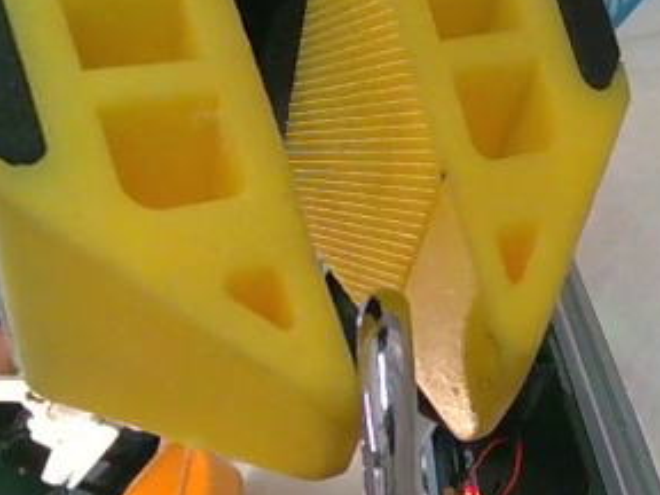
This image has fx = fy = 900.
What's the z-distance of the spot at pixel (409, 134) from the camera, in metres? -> Close to 0.094 m.
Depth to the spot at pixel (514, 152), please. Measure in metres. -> It's about 0.099 m away.
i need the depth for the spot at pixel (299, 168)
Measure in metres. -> Approximately 0.130 m.
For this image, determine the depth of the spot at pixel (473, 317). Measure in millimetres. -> That's 88 mm.
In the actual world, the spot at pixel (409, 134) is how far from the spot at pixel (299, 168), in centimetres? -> ~3.8 cm
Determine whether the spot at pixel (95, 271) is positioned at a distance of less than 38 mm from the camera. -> no
